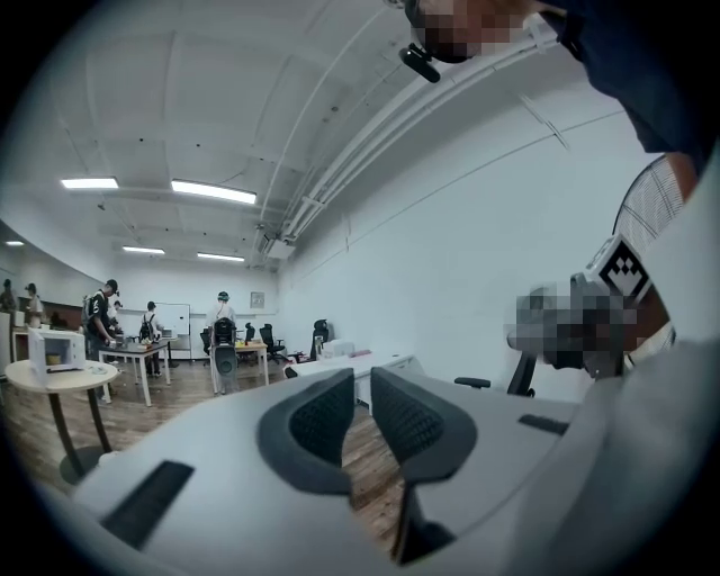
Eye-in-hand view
Find the depth of the surface at (320,296). Measure in m. Digits only.
Answer: 2.90
From the surface at (290,206), how far is the surface at (289,191), in m? Digits only.
Answer: 0.35
which of the surface at (370,171) and the surface at (290,206) does the camera see from farther away
Answer: surface at (290,206)
Check: the surface at (212,210) nearer than 1 metre to camera?
Answer: No.
Next, the distance between the surface at (331,250) and the surface at (320,296). Measure in m. Digits only.
Answer: 0.82
Which is the more faraway one, the surface at (344,298) or the surface at (331,250)?
Answer: surface at (331,250)
distance from camera to the surface at (289,191), in m? Digits only.
Answer: 2.85
